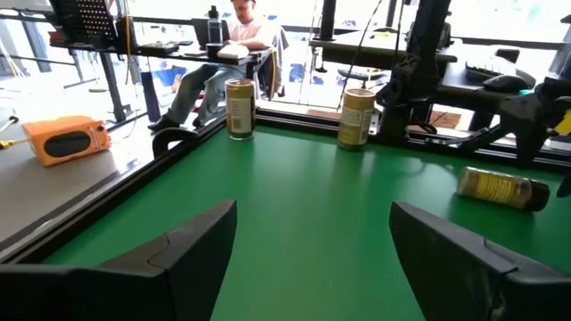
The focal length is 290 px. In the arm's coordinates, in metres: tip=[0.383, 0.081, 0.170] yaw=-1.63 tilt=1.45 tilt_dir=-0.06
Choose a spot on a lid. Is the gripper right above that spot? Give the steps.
Lid: at (536, 204)
Spot straight below the gripper: below the picture
Offset right in the picture ~ 0.343 m
Offset up in the picture ~ 0.244 m
Picture right, in the arm's axes = (cos(yaw), sin(yaw)) = (cos(-1.63), sin(-1.63)) = (-0.059, -0.998)
Picture up, in the arm's axes = (-sin(yaw), cos(yaw)) = (0.998, -0.059)
Move = offset right * picture right + offset up * picture up = 0.343 * (-0.059, -0.998) + 0.244 * (0.998, -0.059) = (0.223, -0.357) m
Target = tip + move = (0.383, 0.081) + (0.223, -0.357) = (0.606, -0.276) m
Length of the move = sqrt(0.223**2 + (-0.357)**2) = 0.421 m
Lined up (within 0.02 m)? 0.421 >= 0.02, so no
